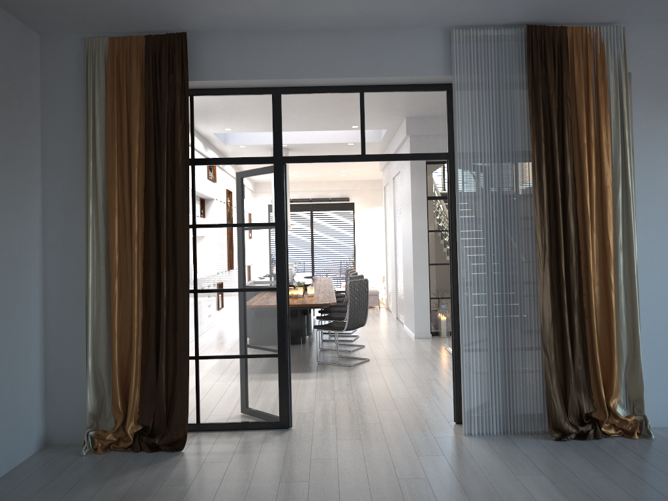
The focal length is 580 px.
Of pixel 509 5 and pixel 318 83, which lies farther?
pixel 318 83

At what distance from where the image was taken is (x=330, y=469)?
3.71 metres

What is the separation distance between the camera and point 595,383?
13.9 ft

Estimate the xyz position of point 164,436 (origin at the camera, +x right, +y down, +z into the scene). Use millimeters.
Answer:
(-1206, 1430, 4118)

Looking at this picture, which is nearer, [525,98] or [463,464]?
[463,464]

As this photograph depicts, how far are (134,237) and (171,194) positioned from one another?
0.42 meters

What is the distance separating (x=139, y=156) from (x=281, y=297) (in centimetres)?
151

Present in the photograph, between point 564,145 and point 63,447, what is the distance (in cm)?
432

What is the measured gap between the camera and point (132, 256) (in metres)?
4.21

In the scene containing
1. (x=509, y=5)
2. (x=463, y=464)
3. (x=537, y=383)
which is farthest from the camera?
(x=537, y=383)

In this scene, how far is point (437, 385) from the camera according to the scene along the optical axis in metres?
5.83

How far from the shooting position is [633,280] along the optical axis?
14.0 ft

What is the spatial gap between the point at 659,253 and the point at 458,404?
1922 millimetres

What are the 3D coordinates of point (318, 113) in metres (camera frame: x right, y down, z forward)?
(-0.12, -0.97, 4.60)

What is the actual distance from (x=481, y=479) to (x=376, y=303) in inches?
370

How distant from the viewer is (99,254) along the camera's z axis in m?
4.27

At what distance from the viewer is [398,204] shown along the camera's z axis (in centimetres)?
1051

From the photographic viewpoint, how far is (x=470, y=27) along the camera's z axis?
441 cm

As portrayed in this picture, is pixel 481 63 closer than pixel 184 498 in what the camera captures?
No

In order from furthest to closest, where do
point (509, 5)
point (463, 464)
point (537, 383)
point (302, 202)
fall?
point (302, 202) > point (537, 383) > point (509, 5) > point (463, 464)

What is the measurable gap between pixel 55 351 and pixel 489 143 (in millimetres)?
3609

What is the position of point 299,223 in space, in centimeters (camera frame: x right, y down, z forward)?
(-106, -36, 1751)

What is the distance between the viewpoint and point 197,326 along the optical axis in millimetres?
4554
